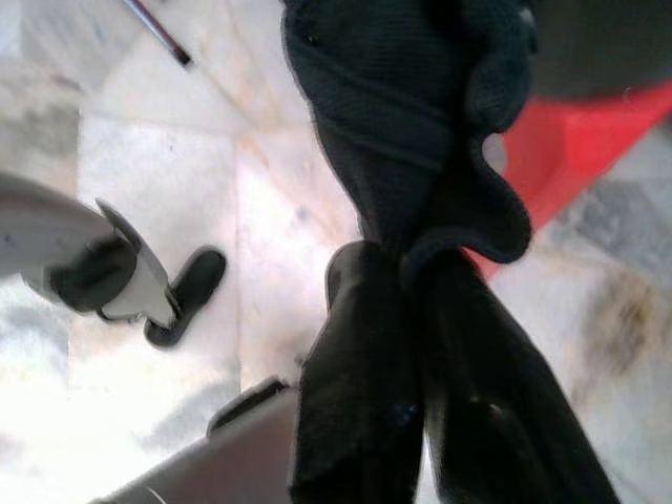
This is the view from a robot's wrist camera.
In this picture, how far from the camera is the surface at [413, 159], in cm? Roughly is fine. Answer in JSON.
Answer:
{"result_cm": 8}
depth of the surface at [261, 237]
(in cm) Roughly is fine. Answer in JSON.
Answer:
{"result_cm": 75}
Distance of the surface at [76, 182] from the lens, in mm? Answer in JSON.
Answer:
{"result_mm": 810}
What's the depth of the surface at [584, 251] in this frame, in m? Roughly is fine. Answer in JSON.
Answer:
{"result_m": 0.70}
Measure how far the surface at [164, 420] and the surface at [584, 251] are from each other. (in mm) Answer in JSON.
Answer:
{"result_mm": 757}
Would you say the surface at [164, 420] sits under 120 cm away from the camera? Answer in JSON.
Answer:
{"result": true}
